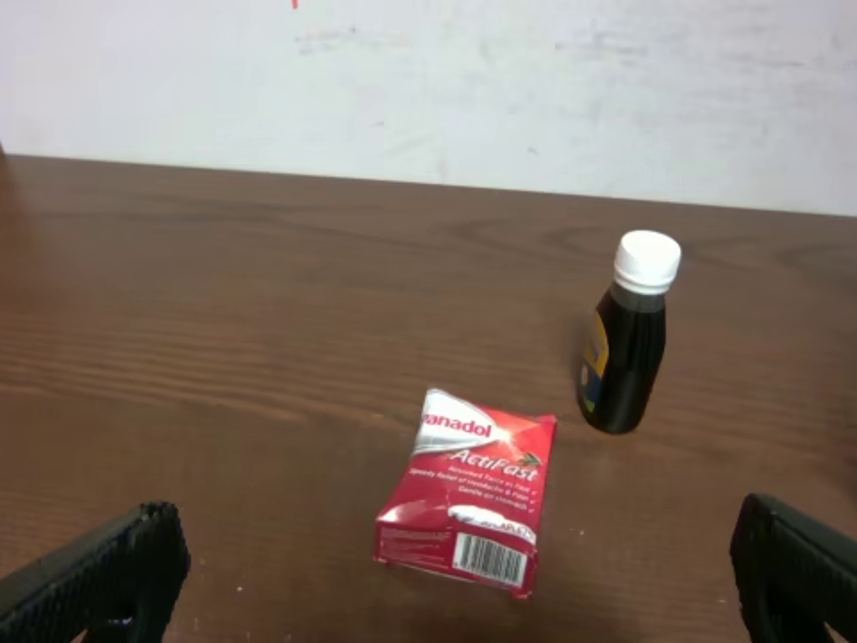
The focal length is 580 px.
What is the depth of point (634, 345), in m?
0.289
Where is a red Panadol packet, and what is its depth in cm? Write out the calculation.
Pixel: (459, 518)
Opposite edges: (449, 574), (488, 409)
Size in pixels = √((488 − 449)² + (574 − 409)²) = 170 px
True size ≈ 7.7 cm
Distance from the camera = focal length × true size / size in pixels = 580 × 7.7 / 170 = 26.3 cm
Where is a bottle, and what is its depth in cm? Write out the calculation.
Pixel: (625, 342)
Opposite edges: (592, 323), (665, 340)
Size in pixels = √((665 − 592)² + (340 − 323)²) = 75 px
True size ≈ 3.7 cm
Distance from the camera = focal length × true size / size in pixels = 580 × 3.7 / 75 = 28.6 cm
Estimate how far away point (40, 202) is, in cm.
54.0
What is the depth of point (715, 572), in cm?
26.3
